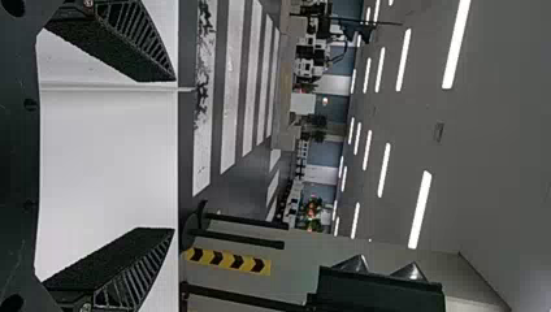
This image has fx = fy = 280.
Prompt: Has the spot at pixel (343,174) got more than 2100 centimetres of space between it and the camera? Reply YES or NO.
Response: NO

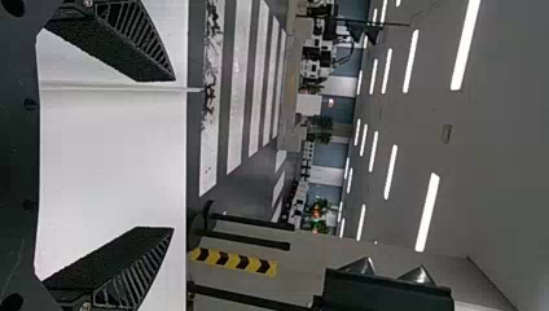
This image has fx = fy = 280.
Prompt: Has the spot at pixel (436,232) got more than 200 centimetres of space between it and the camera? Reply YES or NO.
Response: YES

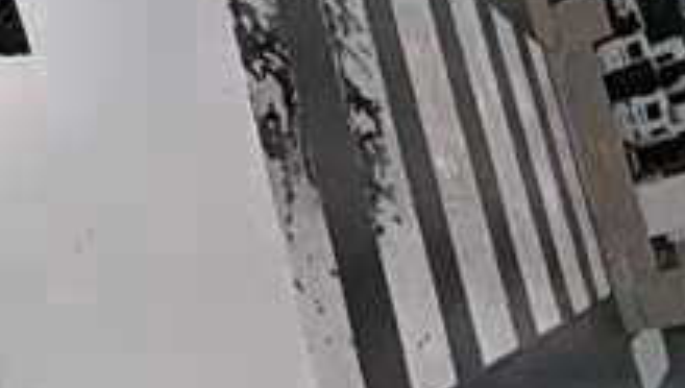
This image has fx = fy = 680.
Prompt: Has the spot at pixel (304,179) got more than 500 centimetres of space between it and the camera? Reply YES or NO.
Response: NO

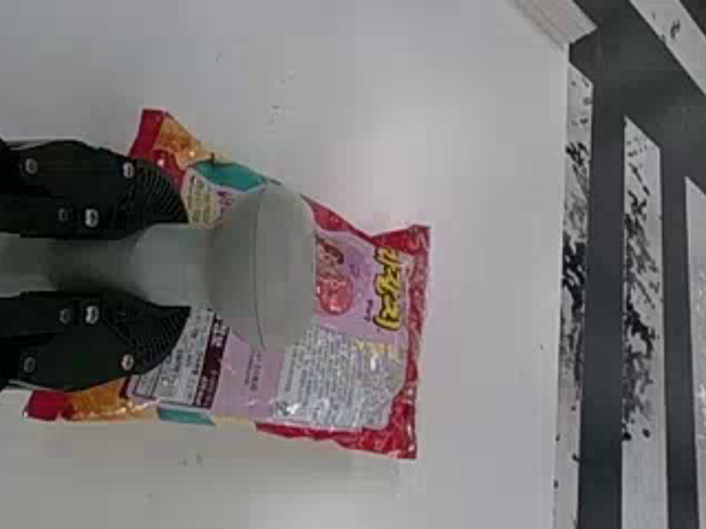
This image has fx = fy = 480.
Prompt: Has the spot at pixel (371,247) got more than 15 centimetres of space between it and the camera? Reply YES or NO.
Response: YES

